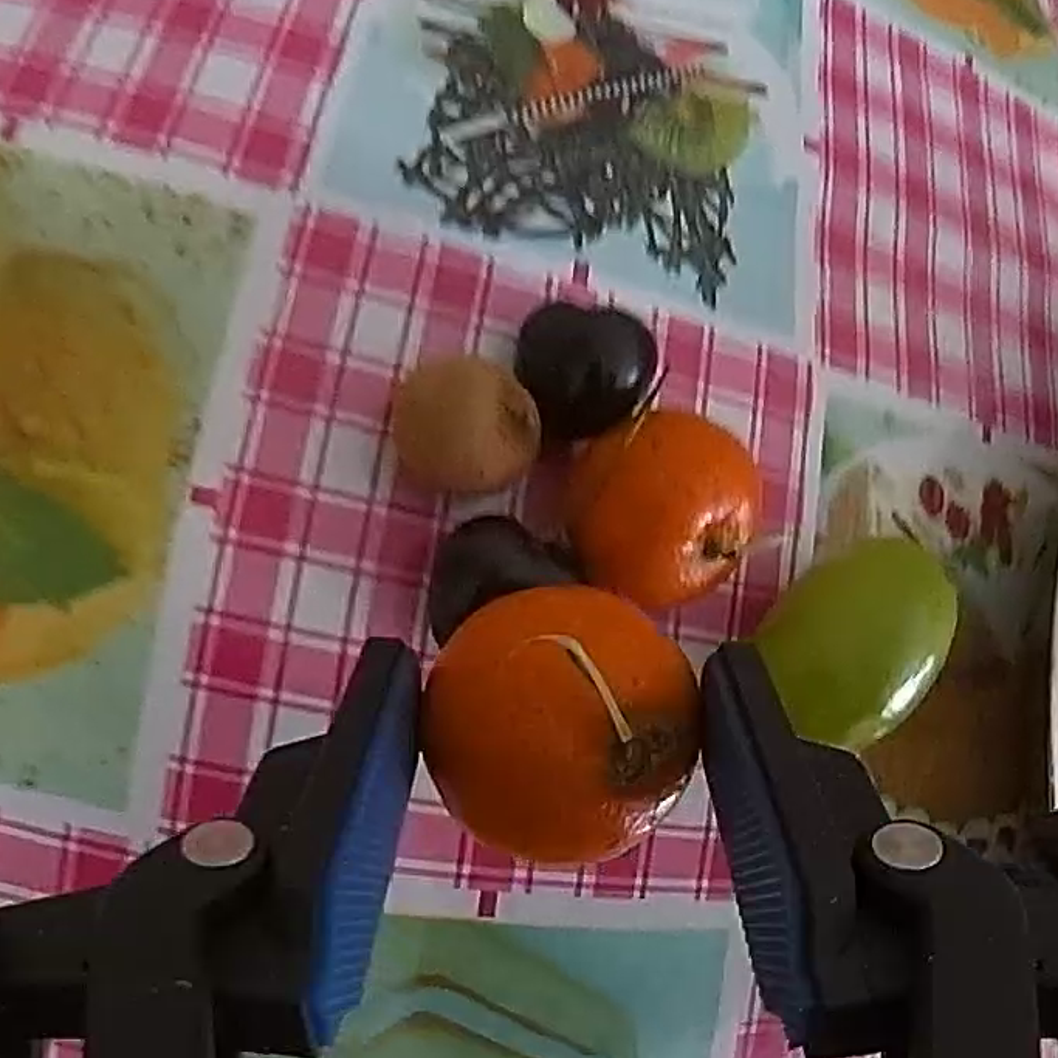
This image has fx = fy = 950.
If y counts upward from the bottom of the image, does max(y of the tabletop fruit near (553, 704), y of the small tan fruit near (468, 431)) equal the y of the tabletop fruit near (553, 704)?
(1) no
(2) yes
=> 1
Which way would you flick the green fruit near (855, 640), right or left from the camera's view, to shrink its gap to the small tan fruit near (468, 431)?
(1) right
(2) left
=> 2
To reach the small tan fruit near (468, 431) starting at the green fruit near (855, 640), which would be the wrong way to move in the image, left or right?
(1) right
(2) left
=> 1
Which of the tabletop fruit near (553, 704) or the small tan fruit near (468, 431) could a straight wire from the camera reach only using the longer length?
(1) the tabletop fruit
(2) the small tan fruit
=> 2
